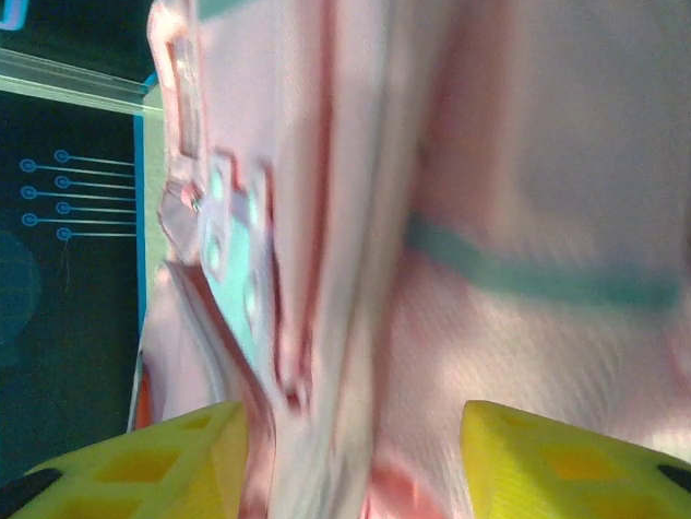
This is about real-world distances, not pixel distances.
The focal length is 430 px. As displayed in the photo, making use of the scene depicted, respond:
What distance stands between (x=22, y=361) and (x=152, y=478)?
2.156 feet

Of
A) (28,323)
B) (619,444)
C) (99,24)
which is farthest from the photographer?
(28,323)

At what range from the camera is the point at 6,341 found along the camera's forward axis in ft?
1.848

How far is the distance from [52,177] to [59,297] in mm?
169

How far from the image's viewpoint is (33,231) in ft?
1.912

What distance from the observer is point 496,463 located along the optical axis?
2.83 inches

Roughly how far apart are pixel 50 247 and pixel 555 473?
696 millimetres

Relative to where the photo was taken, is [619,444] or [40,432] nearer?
[619,444]

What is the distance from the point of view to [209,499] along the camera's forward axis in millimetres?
71

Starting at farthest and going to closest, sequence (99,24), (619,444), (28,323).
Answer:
(28,323), (99,24), (619,444)

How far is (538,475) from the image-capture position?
2.37 inches

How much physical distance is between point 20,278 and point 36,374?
0.442ft

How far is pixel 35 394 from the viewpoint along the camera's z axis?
23.04 inches

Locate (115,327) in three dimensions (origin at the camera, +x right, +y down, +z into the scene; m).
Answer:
(-0.353, 0.104, 0.651)

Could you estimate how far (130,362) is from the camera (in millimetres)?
668

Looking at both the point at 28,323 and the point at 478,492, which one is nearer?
the point at 478,492

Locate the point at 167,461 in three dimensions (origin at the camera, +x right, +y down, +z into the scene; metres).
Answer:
(-0.029, 0.033, 0.069)

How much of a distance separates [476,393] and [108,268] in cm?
65.8

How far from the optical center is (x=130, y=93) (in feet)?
2.080

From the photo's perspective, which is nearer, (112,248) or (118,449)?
(118,449)

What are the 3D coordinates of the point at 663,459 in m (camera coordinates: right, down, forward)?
(0.048, 0.030, 0.064)

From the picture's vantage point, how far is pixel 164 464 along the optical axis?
70 mm

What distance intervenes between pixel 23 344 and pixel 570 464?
0.699 m
